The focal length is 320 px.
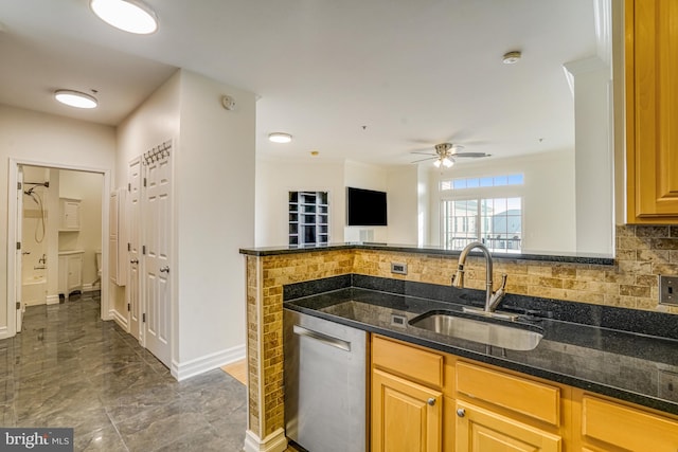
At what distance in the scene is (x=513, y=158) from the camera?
6730mm

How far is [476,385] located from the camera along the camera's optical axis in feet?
3.82

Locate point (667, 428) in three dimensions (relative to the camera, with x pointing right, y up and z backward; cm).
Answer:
(88, -54, -85)

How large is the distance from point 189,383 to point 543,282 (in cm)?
273

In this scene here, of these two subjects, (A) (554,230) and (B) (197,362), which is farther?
(A) (554,230)

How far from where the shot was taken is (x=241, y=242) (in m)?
3.14

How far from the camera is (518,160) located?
6734 millimetres

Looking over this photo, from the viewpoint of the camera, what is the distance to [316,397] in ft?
5.53

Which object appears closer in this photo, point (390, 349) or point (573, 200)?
point (390, 349)

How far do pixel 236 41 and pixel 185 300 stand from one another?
214cm

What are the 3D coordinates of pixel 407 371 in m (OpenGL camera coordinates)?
(0.29, -0.62, -1.35)

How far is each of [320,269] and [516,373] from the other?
4.00ft

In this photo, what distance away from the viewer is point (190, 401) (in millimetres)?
2410

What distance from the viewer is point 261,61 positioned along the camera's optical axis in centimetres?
267

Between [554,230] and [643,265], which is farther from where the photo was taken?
[554,230]

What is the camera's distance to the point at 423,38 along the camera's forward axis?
2354 millimetres

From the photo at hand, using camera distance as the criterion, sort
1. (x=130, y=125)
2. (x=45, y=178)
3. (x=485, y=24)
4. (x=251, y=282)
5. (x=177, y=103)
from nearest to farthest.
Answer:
(x=251, y=282), (x=485, y=24), (x=177, y=103), (x=130, y=125), (x=45, y=178)

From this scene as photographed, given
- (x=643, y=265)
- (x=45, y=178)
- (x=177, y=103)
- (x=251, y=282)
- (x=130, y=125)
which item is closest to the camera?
(x=643, y=265)

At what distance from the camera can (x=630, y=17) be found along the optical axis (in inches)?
42.0

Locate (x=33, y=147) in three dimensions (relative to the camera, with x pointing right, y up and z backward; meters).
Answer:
(-3.69, 0.95, -3.83)

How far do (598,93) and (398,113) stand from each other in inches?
78.5

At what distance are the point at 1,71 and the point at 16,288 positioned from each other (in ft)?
8.06

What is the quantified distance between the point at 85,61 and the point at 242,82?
4.16ft
